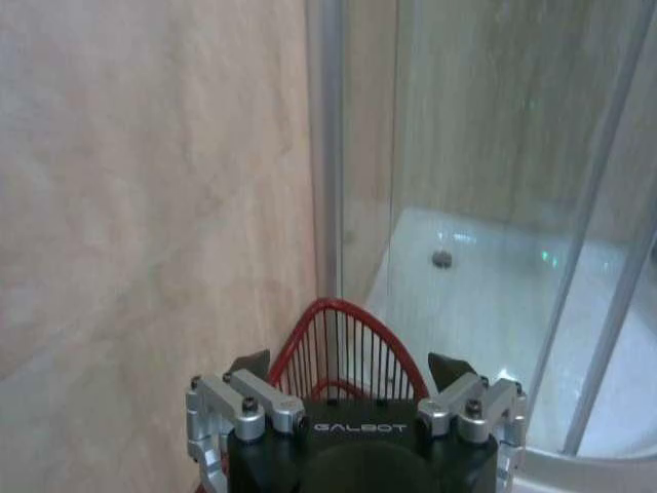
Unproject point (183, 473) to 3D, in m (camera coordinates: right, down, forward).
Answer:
(-0.161, 0.178, 0.355)

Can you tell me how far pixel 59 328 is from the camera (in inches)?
8.63

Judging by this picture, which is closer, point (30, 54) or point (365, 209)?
point (30, 54)

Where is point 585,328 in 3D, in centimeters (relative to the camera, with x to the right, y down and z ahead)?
(39.7, 9.2, 52.9)

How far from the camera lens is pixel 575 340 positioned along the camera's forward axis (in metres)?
0.540

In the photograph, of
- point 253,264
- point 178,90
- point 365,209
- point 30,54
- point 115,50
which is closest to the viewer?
point 30,54

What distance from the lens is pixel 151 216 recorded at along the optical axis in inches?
10.73

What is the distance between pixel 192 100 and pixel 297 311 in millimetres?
331

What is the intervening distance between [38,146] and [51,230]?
0.038 metres

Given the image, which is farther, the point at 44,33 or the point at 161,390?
the point at 161,390

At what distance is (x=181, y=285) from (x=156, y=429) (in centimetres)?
10.4

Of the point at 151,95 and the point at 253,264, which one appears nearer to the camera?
the point at 151,95

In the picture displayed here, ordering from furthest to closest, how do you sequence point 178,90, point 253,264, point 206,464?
point 253,264 > point 178,90 > point 206,464

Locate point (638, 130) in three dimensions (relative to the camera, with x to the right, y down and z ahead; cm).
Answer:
(37.9, -11.2, 41.9)

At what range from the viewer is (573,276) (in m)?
0.501

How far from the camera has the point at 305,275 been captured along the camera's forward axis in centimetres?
57.6

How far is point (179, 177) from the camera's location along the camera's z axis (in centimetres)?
29.2

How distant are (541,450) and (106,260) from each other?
73.1 cm

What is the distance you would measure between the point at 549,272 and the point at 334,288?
350mm

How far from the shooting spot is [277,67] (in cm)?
40.3

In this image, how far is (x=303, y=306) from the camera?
59.1cm

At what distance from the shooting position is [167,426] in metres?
0.324

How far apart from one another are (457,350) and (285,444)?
1.807 feet
